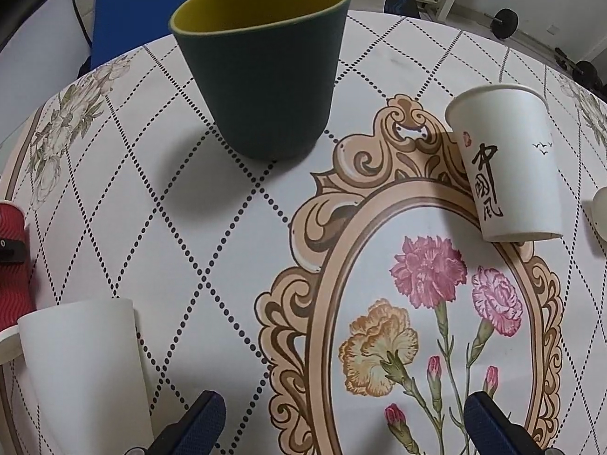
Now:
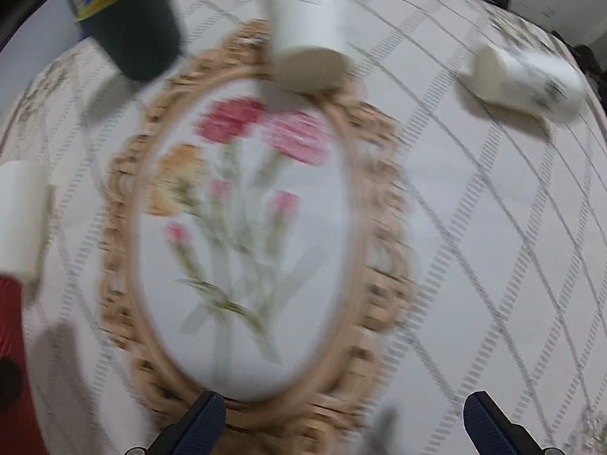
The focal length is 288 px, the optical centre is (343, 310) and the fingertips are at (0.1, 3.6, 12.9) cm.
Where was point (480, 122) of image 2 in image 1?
[599, 261]
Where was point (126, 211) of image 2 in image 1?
[304, 382]
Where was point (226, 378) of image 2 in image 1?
out of view
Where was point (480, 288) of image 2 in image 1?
[587, 410]
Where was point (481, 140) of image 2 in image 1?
[599, 282]
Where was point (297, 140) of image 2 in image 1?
[501, 310]
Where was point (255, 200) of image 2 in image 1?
[464, 375]
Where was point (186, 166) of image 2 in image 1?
[392, 335]
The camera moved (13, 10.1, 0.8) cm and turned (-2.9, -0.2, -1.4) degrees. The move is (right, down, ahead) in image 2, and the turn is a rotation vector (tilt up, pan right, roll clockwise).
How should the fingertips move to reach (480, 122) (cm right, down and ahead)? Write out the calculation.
Match in image 1: (599, 261)
Lens distortion: too large to triangulate
Estimated depth ≈ 17.2 cm
Right of the camera ≈ 10.9 cm
Down from the camera ≈ -14.9 cm
Offset = (right, down, depth) − fingertips = (10.9, -14.9, 17.2) − (0.1, 3.6, 12.9) = (10.8, -18.5, 4.3) cm
Is that point where the fingertips would close? no
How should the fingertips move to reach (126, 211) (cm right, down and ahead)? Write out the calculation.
Match in image 1: (304, 382)
Lens distortion: too large to triangulate
Estimated depth ≈ 14.7 cm
Right of the camera ≈ -14.9 cm
Down from the camera ≈ -6.8 cm
Offset = (right, down, depth) − fingertips = (-14.9, -6.8, 14.7) − (0.1, 3.6, 12.9) = (-15.0, -10.4, 1.8) cm
Is that point where the fingertips would close? no
